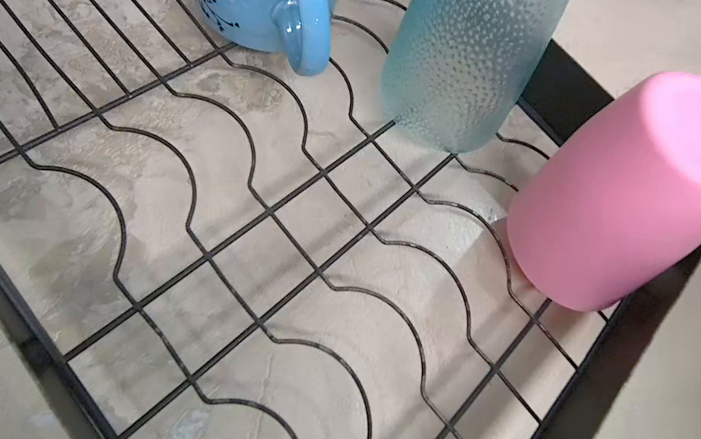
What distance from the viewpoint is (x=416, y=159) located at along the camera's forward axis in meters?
0.29

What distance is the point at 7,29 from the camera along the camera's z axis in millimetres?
278

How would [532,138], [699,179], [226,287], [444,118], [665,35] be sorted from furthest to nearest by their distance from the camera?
[665,35]
[532,138]
[444,118]
[226,287]
[699,179]

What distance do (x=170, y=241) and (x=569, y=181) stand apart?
18.7cm

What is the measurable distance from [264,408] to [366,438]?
0.157 feet

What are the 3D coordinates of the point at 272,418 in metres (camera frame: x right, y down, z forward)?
(-0.033, 0.081, 0.229)

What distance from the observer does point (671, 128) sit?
188 millimetres

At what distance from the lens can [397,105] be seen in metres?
0.29

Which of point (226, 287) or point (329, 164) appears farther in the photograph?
point (329, 164)

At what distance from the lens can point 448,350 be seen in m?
0.25

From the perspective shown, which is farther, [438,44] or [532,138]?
[532,138]

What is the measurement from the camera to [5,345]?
231 millimetres

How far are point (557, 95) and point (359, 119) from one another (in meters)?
0.12

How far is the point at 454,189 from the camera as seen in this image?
29.2 centimetres

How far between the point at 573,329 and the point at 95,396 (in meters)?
0.23

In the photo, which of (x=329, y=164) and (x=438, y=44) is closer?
(x=438, y=44)

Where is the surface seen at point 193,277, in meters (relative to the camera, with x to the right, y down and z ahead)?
(-0.070, 0.024, 0.242)

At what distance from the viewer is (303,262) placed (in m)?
0.26

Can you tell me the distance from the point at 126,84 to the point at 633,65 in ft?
1.21

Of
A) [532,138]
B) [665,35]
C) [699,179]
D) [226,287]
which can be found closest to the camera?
[699,179]

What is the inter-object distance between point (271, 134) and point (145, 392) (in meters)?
0.13

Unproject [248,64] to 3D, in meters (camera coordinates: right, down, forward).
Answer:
(-0.057, -0.084, 0.302)

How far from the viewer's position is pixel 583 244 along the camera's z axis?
0.749 feet
